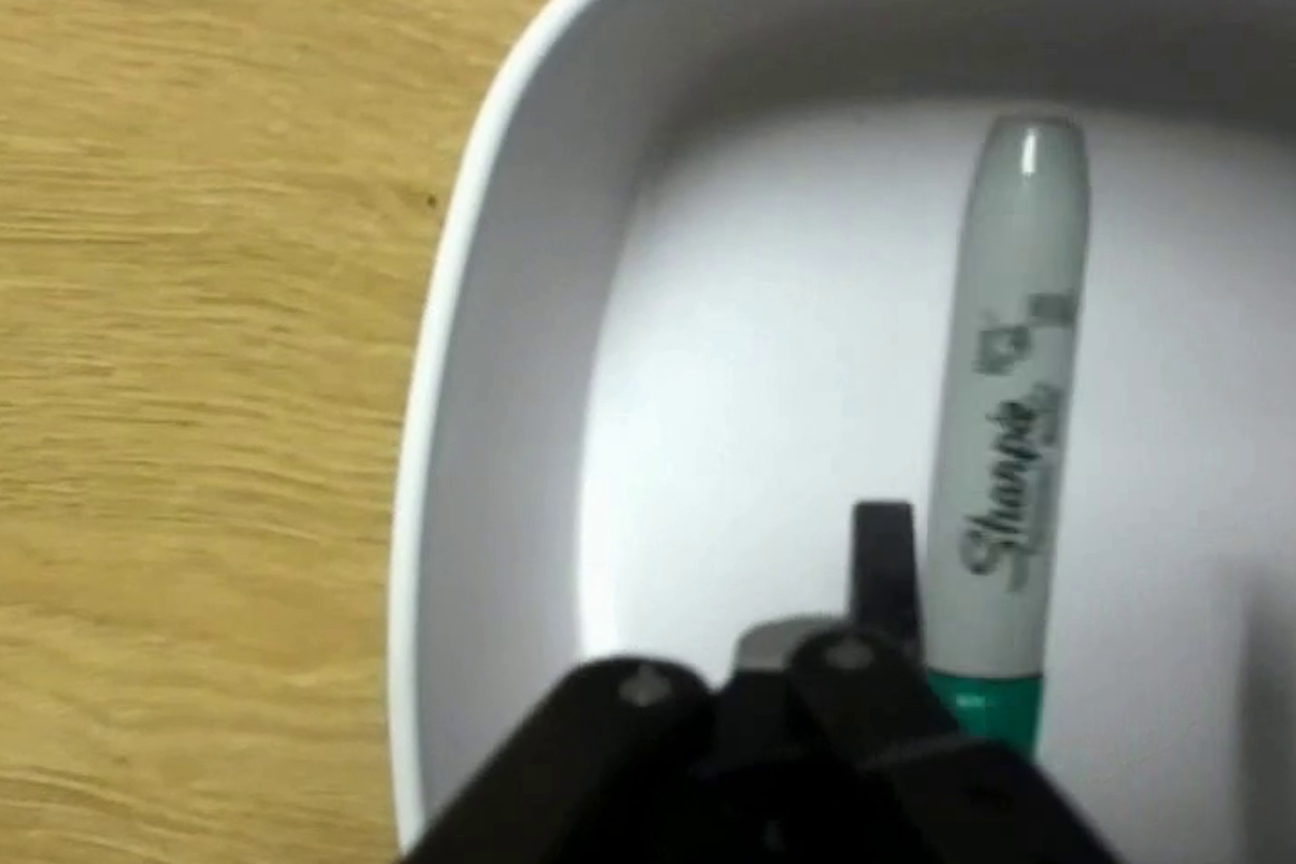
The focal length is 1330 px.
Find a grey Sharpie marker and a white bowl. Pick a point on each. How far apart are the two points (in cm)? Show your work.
Grey Sharpie marker: pixel (1011, 391), depth ≈ 20.2 cm
White bowl: pixel (505, 351), depth ≈ 19.4 cm
Offset in the image plane ≈ 7.5 cm
Depth offset = 20.2 - 19.4 = 0.8 cm
Straight-line distance = √(offset in the image plane² + depth offset²) = √(7.5² + 0.8²) = 7.5 cm
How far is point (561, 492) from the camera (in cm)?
21.5
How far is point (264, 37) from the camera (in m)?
0.224
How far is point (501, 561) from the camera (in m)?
0.203
